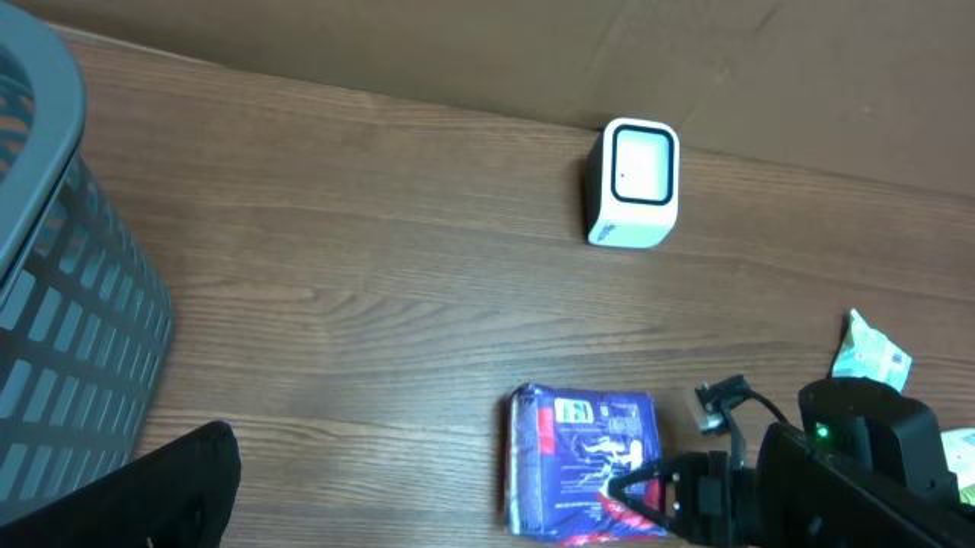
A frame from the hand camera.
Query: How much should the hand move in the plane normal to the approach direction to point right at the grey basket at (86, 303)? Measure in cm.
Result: left by 23.6 cm / down by 6.8 cm
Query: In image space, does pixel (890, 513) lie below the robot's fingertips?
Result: yes
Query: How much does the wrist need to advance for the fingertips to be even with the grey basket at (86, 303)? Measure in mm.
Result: roughly 178 mm
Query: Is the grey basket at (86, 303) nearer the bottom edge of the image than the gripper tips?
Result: no
